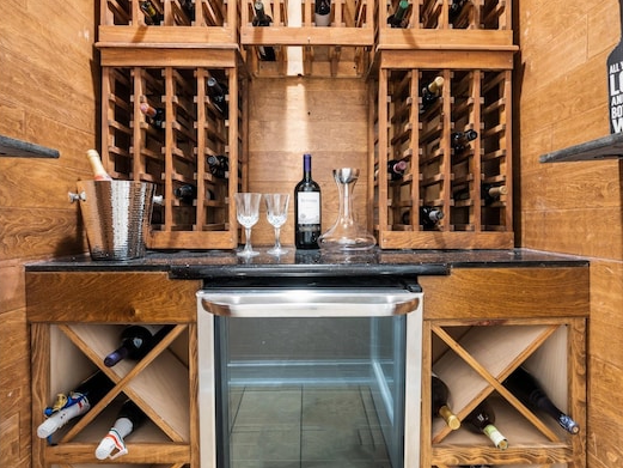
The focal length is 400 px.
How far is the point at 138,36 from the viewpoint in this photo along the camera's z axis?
1.19 m

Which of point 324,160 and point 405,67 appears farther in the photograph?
point 324,160

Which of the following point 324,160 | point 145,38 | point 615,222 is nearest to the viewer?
point 615,222

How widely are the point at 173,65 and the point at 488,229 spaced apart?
3.70 feet

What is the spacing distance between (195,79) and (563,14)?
1118mm

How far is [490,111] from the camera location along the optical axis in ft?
4.32

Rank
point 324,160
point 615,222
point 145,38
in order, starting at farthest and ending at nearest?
point 324,160 > point 145,38 > point 615,222

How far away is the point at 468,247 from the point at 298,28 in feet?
2.82

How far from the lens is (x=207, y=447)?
91 cm

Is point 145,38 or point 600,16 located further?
point 145,38

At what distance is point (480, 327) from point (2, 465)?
118cm

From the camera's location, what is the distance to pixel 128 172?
4.54ft

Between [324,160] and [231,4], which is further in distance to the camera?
[324,160]

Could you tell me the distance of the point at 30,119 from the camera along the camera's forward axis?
961 mm

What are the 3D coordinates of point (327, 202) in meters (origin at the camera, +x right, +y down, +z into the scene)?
(0.06, -0.12, 1.51)

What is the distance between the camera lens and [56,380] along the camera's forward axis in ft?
3.15

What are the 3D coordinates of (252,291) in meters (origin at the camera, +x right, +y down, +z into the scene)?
(-0.13, 0.13, 0.89)

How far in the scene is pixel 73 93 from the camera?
3.70 ft

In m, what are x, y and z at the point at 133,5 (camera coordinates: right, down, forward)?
(-0.54, -0.69, 1.21)

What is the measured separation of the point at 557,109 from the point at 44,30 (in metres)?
1.34

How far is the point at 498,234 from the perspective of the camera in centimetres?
122

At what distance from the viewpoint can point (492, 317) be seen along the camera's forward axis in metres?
0.92

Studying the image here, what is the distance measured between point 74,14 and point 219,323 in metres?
0.96
